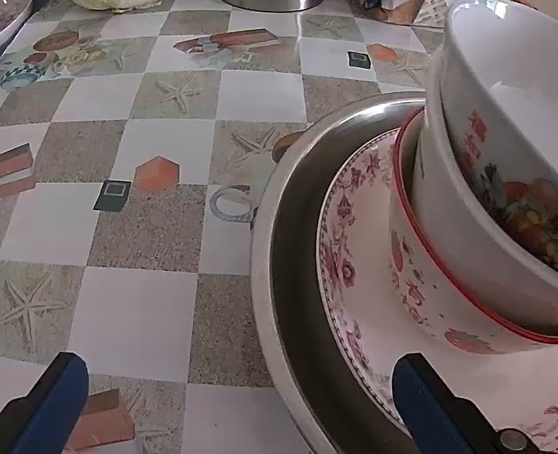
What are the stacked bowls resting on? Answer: The bowls are resting on a pale plate with a red floral rim.
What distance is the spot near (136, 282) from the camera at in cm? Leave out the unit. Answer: 20.7
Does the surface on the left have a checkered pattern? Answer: Yes, it does.
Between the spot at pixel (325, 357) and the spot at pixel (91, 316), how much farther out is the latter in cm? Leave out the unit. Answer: 5.5
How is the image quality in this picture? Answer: Fairly soft, with little fine detail.
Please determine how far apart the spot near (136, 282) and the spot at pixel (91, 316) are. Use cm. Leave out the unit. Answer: 3.2
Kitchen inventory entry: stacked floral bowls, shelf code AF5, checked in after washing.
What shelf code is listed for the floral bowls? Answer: AF5
